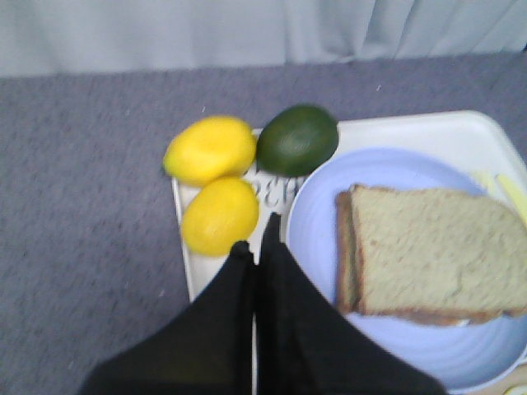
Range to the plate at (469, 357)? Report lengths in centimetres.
34.0 cm
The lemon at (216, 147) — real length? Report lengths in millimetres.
83 mm
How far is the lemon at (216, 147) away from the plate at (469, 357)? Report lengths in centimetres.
27.5 cm
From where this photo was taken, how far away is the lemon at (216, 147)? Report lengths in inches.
13.5 in
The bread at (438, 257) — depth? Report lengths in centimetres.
32.5 cm
